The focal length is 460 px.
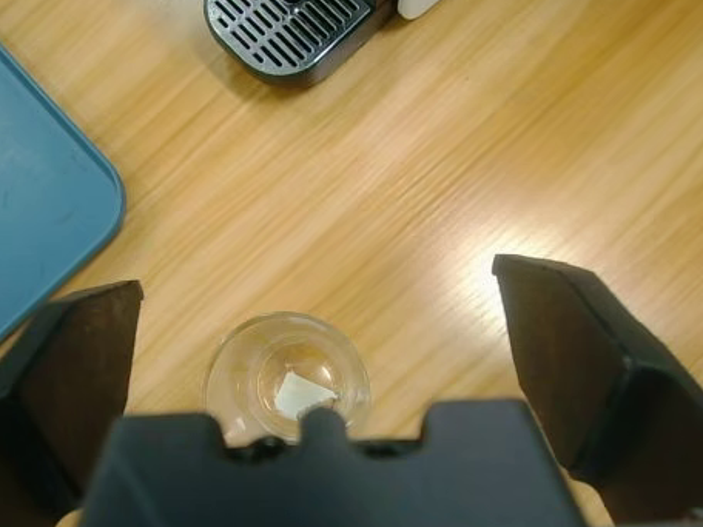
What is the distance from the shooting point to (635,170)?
0.953 feet

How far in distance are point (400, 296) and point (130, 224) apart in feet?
0.560

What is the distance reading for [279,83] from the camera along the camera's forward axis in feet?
0.923

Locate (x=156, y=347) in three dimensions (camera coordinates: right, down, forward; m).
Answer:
(-0.117, 0.050, 0.263)

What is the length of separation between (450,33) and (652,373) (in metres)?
0.280

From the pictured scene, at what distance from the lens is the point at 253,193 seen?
0.283 meters

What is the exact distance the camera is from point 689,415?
71 millimetres

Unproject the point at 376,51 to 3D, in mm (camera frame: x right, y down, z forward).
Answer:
(15, -130, 302)

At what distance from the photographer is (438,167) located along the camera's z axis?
0.288 m

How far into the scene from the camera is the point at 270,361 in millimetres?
263

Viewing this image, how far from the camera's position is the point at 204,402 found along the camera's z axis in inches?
10.07

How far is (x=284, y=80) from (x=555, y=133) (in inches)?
6.48

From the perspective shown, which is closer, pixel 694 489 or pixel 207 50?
pixel 694 489

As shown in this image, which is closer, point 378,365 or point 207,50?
point 378,365

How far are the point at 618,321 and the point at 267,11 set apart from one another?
0.874 feet

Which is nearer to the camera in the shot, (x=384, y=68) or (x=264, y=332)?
(x=264, y=332)

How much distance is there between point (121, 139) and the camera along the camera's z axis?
0.943 feet
